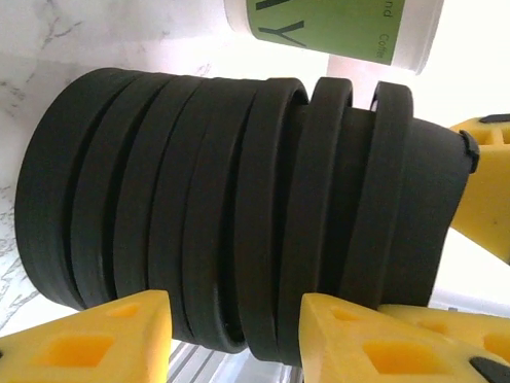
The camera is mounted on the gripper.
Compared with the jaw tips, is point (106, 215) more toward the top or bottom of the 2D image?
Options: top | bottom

top

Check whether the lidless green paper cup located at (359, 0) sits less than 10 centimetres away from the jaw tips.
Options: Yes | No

No

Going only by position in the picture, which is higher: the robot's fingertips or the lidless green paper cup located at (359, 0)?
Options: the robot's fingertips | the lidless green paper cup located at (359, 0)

the lidless green paper cup located at (359, 0)

